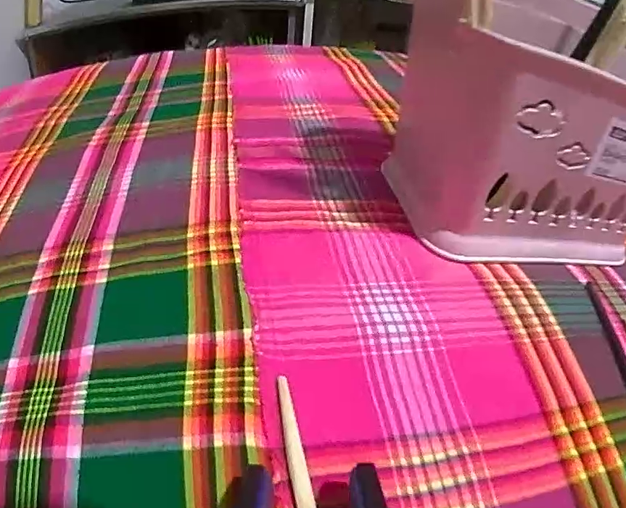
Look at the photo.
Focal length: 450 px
Q1. camera-to-spot at x=571, y=37 minus camera-to-spot at x=340, y=427? Reply in plain English.
A1. The spot at x=571, y=37 sits 4.4 centimetres further back.

Q2. How far away from the viewer does the spot at x=15, y=174 sit? Reply in plain English.
A2. 25.5 centimetres or so.

Q3. Between the spot at x=523, y=80 and the spot at x=4, y=491, which is at greater depth? Reply in plain English.
A3. That would be the spot at x=523, y=80.

Q4. How far away from the viewer does the spot at x=581, y=392 sit? Reply in plain English.
A4. Estimated at 15.5 centimetres.

Q5. Estimate the distance from the camera to the spot at x=347, y=427. Reply in plain English.
A5. About 13.6 centimetres from the camera.

Q6. Estimate the true distance between the spot at x=571, y=37 and the spot at x=15, y=174. Reply in plain English.
A6. They're about 33.9 centimetres apart.

Q7. How far is the spot at x=581, y=392 away from the spot at x=340, y=427? Reply in plain English.
A7. About 10.5 centimetres.

